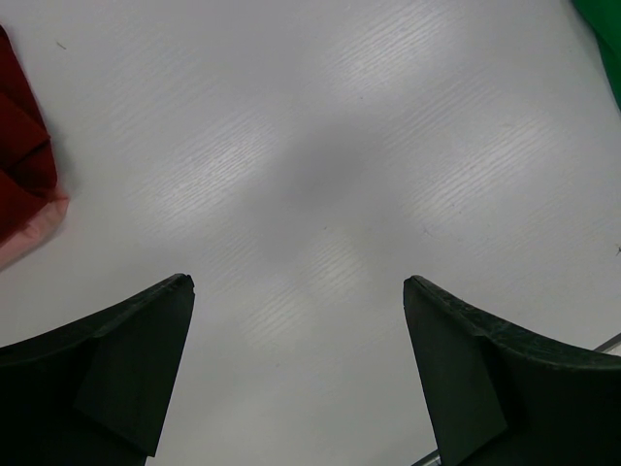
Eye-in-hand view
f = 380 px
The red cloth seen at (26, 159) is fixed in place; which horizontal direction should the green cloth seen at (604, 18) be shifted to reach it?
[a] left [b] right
a

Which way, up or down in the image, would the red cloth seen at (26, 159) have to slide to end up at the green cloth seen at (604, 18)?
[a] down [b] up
b

